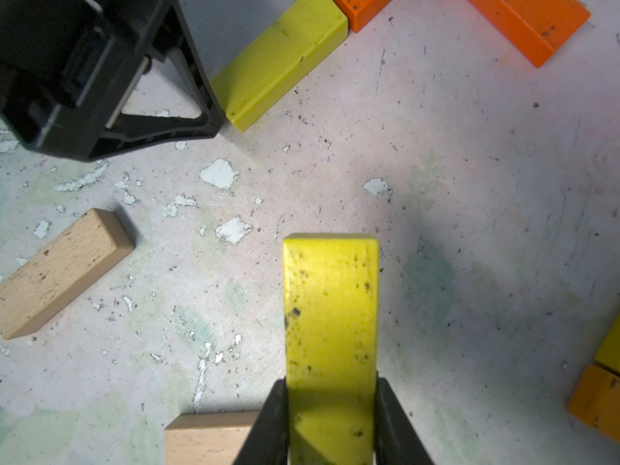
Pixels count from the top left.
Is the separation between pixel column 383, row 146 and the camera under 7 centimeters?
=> No.
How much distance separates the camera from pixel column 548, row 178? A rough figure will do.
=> It's roughly 15 centimeters from the lens.
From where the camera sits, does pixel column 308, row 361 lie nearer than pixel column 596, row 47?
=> Yes.
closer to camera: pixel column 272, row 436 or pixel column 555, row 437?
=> Pixel column 272, row 436 is closest.
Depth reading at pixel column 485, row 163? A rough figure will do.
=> Somewhere near 15 centimeters.
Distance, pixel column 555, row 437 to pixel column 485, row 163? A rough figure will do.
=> Around 15 centimeters, point to point.
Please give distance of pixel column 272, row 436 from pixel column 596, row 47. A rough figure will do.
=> Estimated: 25 centimeters.
